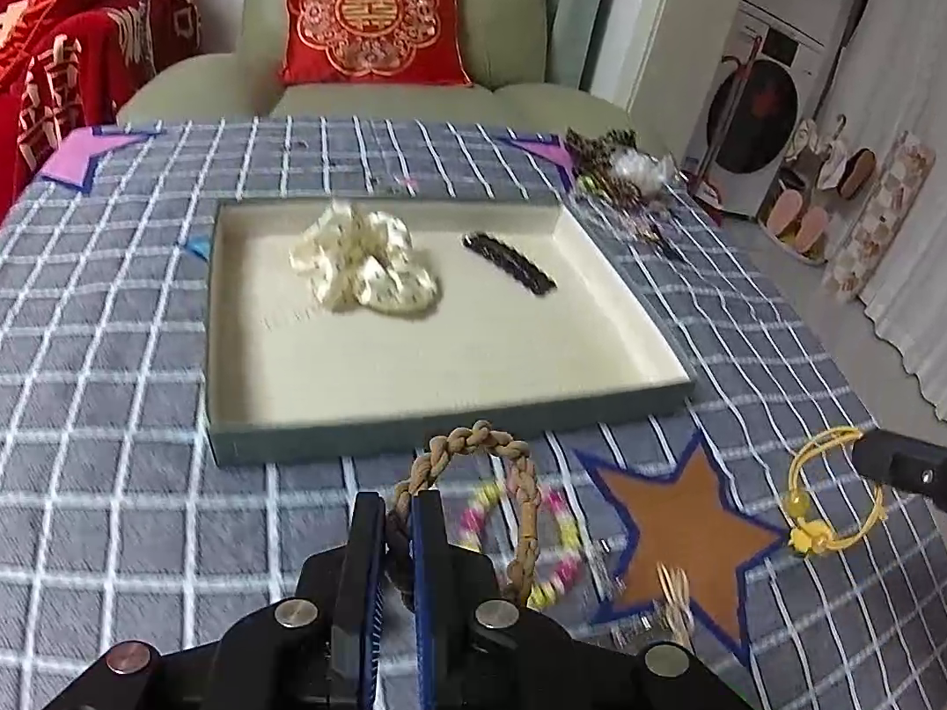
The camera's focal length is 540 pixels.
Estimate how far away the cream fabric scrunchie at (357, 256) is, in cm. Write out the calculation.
True span ~ 8.2 cm
Opposite edges: (324, 211), (397, 314)
Apparent span = sqrt((397 - 324)**2 + (314 - 211)**2) = 126 px
Distance = focal length * true span / apparent span = 540 * 8.2 / 126 = 35.1 cm
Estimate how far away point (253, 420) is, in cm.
28.5
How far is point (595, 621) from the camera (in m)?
0.231
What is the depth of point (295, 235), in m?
0.410
